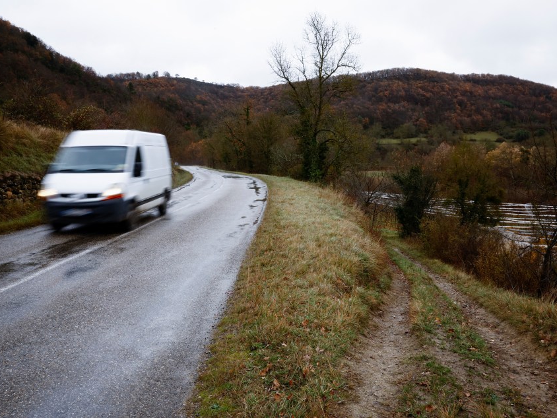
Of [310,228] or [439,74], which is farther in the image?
[439,74]

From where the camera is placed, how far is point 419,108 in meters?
67.0

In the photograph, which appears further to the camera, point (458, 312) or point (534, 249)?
point (534, 249)

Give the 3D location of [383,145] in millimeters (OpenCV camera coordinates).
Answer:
(16410, -9918, 50064)

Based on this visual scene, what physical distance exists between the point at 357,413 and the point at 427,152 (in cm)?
5132

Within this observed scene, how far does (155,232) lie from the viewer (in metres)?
8.86

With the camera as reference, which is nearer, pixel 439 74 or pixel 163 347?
pixel 163 347

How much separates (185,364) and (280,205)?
9508 millimetres

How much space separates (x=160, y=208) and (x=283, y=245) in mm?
5768

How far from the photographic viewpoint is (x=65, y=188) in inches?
304

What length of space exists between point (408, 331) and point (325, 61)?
26.7m

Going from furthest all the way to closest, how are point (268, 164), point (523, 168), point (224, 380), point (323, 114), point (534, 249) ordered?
point (268, 164), point (323, 114), point (523, 168), point (534, 249), point (224, 380)

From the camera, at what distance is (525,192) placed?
323 inches

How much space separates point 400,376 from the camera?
11.9ft

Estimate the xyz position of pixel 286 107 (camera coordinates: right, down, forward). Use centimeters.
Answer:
(84, -991, 3167)

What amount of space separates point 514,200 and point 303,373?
46.4 meters

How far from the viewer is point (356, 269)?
21.4 ft

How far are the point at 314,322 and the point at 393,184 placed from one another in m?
23.8

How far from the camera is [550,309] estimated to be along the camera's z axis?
4816 mm

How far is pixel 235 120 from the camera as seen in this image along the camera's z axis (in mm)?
50057

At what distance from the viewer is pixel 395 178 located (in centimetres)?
2384

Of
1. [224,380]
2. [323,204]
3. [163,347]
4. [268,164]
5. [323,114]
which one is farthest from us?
[268,164]

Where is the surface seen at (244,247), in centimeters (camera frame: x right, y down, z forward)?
(-80, 91, 776)
